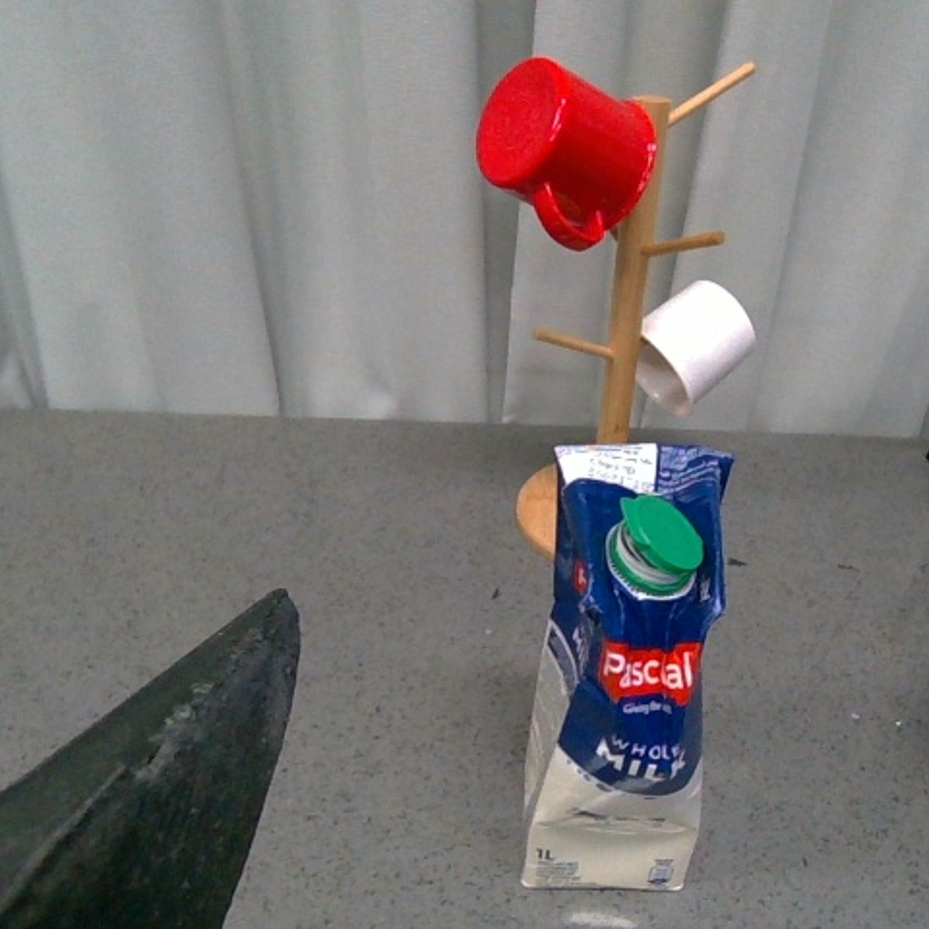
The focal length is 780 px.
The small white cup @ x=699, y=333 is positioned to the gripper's right.
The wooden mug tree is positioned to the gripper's right.
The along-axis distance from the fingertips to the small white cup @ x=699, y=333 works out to 41 centimetres.
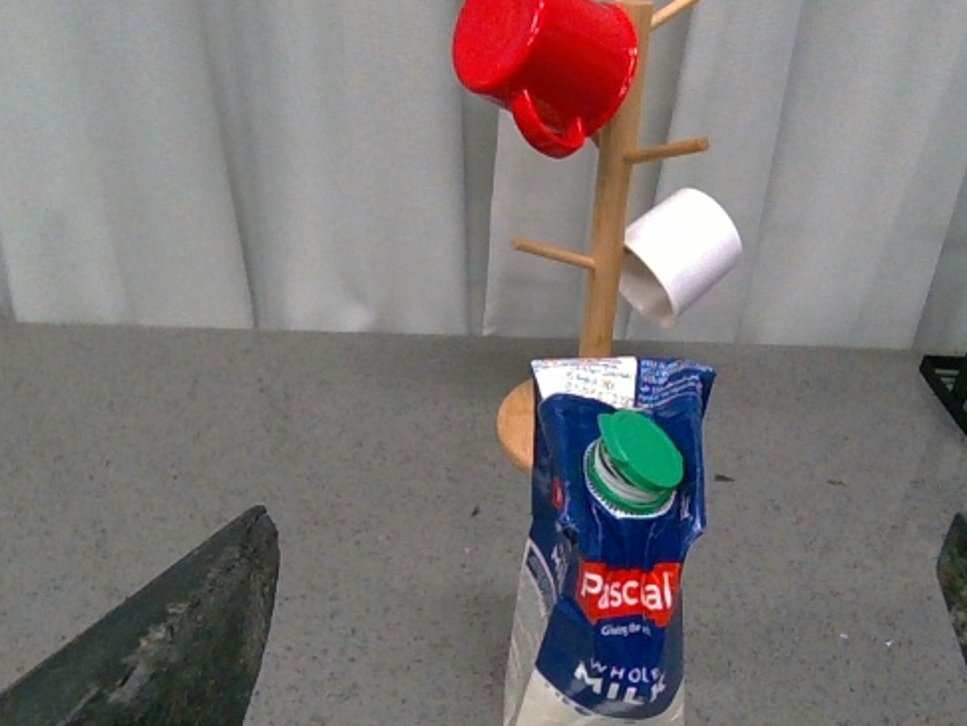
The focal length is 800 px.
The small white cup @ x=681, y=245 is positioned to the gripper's right.
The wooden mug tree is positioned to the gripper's right.
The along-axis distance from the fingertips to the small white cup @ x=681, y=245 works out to 40 centimetres.
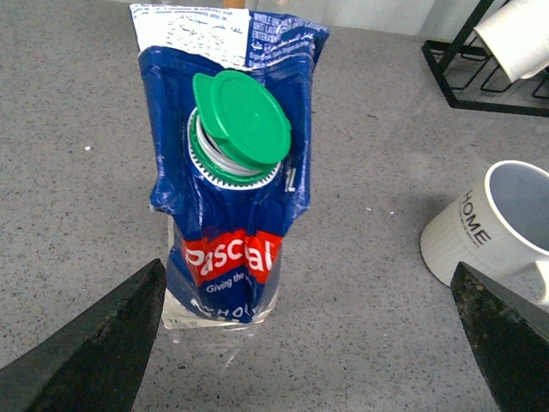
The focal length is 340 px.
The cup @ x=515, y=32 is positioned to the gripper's right.
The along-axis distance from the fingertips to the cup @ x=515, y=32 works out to 34 centimetres.
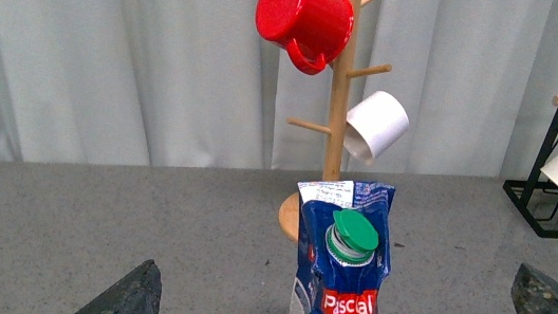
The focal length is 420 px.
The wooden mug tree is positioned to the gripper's right.
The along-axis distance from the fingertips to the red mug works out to 33 centimetres.
